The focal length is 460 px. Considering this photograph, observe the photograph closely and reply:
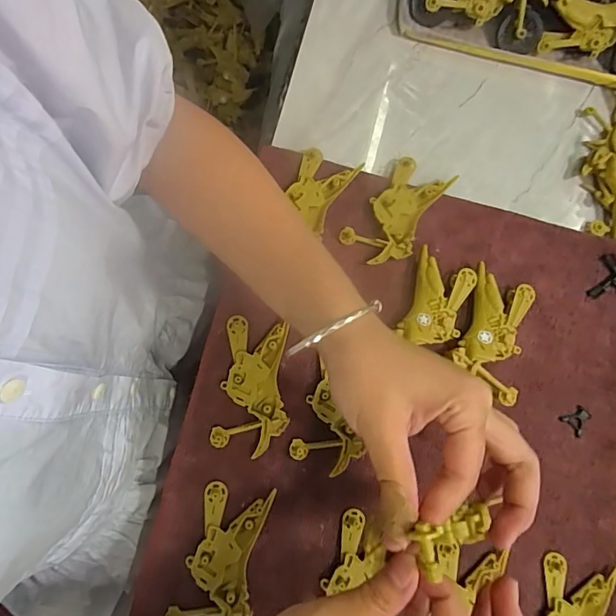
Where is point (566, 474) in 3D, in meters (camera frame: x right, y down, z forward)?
(0.194, 0.127, 0.367)

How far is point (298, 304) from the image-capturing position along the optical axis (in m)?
0.265

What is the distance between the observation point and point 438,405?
223 millimetres

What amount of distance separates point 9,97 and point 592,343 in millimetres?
428

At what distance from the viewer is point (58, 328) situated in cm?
21.4

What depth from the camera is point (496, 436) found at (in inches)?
9.31

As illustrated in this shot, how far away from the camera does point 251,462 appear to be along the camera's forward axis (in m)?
0.333

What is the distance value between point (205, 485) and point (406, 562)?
0.162 meters

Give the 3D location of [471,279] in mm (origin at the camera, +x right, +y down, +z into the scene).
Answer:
(127, -23, 373)

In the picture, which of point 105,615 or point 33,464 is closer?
point 33,464

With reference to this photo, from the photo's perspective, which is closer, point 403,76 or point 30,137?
point 30,137

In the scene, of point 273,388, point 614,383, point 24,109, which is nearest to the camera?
point 24,109

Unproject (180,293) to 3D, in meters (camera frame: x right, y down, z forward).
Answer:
(-0.115, -0.012, 0.399)

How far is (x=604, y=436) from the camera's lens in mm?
377

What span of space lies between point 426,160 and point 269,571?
0.353m

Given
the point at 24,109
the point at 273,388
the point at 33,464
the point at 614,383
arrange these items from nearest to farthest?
the point at 24,109 < the point at 33,464 < the point at 273,388 < the point at 614,383

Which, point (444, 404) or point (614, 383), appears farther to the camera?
point (614, 383)

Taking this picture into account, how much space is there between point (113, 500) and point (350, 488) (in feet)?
0.575

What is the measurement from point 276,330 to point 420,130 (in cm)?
22.3

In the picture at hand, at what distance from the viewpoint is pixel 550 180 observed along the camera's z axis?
1.393 ft

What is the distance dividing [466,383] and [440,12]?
0.365 m

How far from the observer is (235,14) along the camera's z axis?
76.1 cm

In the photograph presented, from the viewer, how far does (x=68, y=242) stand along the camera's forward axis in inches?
8.36
